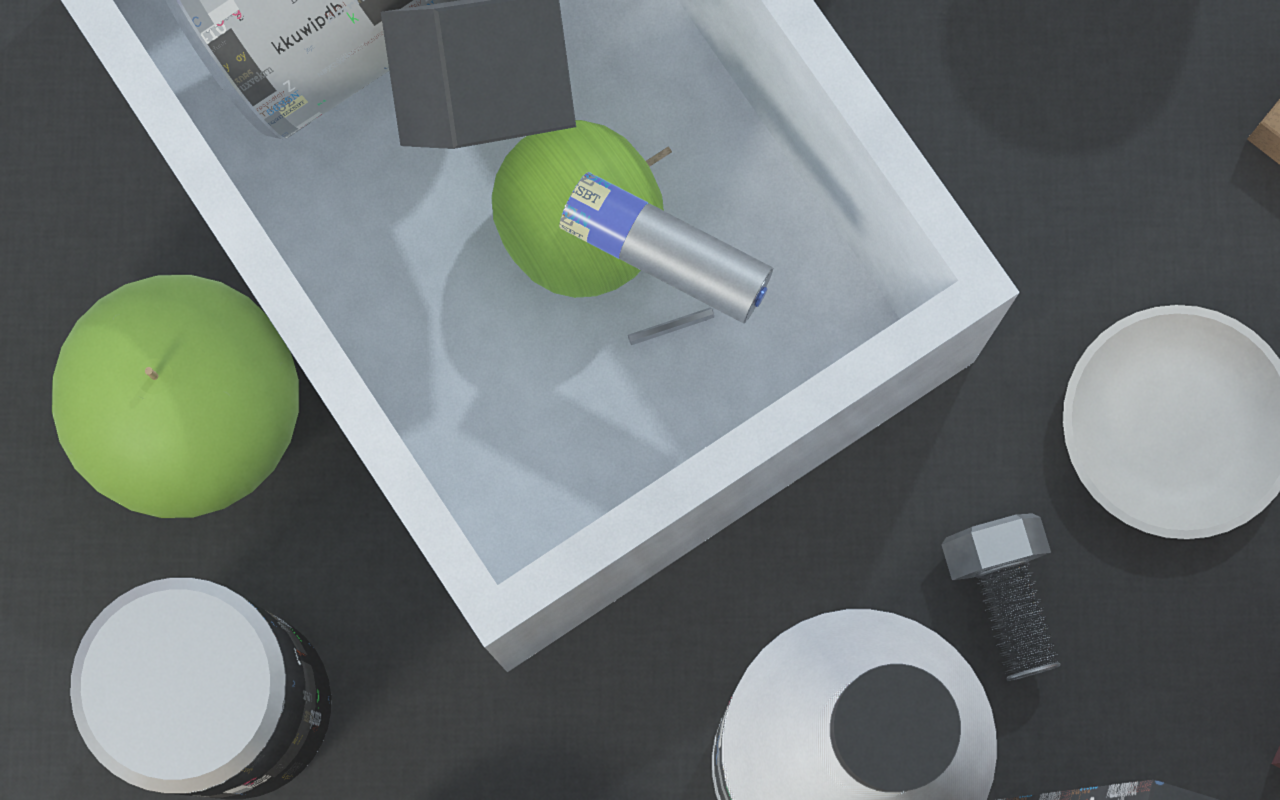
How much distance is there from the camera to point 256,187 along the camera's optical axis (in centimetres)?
94.3

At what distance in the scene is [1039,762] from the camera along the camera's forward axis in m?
0.909

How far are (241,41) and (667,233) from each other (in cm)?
15.2

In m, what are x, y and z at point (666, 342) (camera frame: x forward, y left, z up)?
(0.932, -0.009, 0.021)

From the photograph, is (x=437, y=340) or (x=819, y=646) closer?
(x=819, y=646)

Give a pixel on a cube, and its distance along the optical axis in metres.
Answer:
(478, 71), 0.819 metres

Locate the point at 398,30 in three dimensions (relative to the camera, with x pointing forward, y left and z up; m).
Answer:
(0.837, 0.078, 0.119)

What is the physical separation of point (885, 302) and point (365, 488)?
198mm

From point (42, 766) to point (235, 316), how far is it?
0.177 meters

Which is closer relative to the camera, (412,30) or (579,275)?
(412,30)

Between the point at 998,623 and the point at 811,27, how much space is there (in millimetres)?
220

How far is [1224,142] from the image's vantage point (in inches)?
37.24

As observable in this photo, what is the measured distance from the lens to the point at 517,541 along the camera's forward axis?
36.24 inches

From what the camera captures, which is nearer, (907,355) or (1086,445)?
(907,355)

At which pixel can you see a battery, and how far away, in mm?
(666,247), 853 mm

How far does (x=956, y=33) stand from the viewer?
0.954m

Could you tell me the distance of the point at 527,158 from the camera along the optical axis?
888 millimetres

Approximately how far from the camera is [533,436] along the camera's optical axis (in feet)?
3.041

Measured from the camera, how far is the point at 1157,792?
24.06 inches
